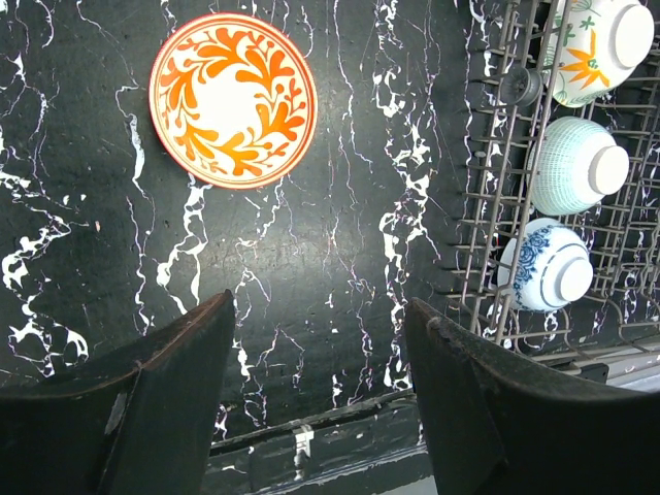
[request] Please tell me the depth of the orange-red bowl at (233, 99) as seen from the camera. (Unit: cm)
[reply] approximately 31.3 cm
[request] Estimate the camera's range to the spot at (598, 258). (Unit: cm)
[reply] approximately 54.4 cm
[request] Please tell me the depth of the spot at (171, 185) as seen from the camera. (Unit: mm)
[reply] approximately 327 mm
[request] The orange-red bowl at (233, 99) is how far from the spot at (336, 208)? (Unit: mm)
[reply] approximately 135 mm
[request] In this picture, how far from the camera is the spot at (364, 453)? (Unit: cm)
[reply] approximately 48.2 cm
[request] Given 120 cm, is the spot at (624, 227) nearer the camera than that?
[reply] yes
